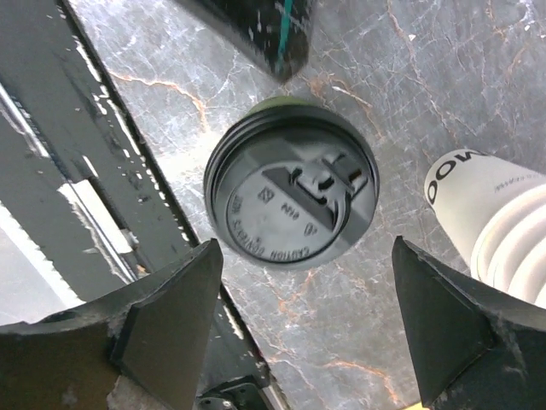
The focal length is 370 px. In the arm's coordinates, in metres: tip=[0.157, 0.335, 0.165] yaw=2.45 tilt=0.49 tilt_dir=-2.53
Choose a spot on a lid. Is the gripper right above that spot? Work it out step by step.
Lid: at (292, 196)
Going straight down, the gripper lands at: (297, 212)
Gap right in the picture ≈ -0.003 m
Gap up in the picture ≈ 0.009 m
Picture right, in the arm's axes = (cos(yaw), sin(yaw)) = (cos(2.45), sin(2.45)) = (-0.770, 0.638)
Picture up, in the arm's axes = (-sin(yaw), cos(yaw)) = (-0.638, -0.770)
Move = gap right × picture right + gap up × picture up = -0.003 × (-0.770, 0.638) + 0.009 × (-0.638, -0.770) = (-0.003, -0.009) m
Goal = tip + move = (0.157, 0.335) + (-0.003, -0.009) = (0.154, 0.326) m
Distance to move = √((-0.003)² + (-0.009)²) = 0.009 m
Lined up (within 0.02 m)? 0.009 < 0.02, so yes
